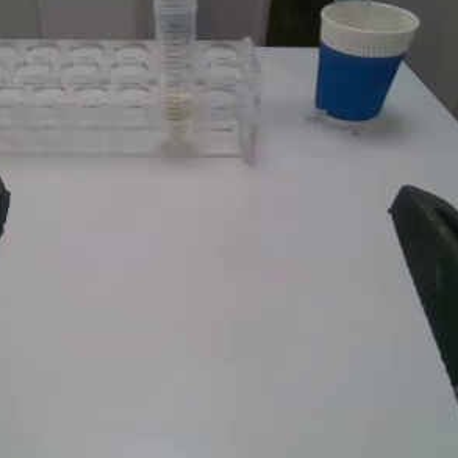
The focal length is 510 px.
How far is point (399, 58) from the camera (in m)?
0.417
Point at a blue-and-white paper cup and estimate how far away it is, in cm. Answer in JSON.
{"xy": [368, 52], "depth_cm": 40.4}
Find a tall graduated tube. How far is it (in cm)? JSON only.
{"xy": [172, 2], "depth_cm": 36.0}
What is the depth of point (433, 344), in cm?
27.7
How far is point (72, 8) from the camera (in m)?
1.222
